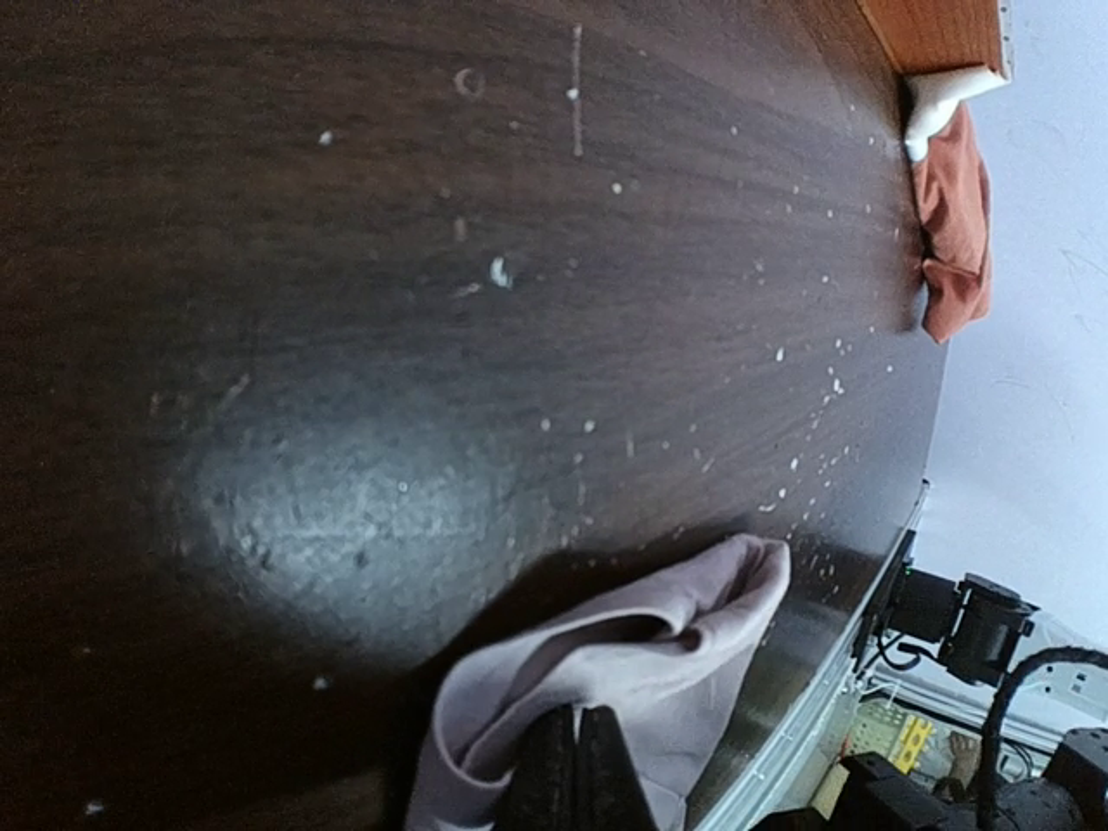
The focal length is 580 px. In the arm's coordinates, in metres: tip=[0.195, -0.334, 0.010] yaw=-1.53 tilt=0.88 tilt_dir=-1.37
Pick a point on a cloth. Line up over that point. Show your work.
Cloth: at (953, 180)
Spot straight below the gripper: (555, 717)
Gap right in the image: about 0.282 m
Gap up in the image: about 0.129 m
Image right, in the arm's axes = (cos(yaw), sin(yaw)) = (cos(-1.53), sin(-1.53)) = (0.041, -0.999)
Image up, in the arm's axes = (-sin(yaw), cos(yaw)) = (0.999, 0.041)
Move = gap right * image right + gap up * image up = 0.282 * (0.041, -0.999) + 0.129 * (0.999, 0.041) = (0.140, -0.276) m
Target = tip + move = (0.195, -0.334) + (0.140, -0.276) = (0.335, -0.610) m
Length of the move = sqrt(0.140^2 + (-0.276)^2) = 0.309 m
Lined up before moving (within 0.02 m)? 0.309 >= 0.02, so no
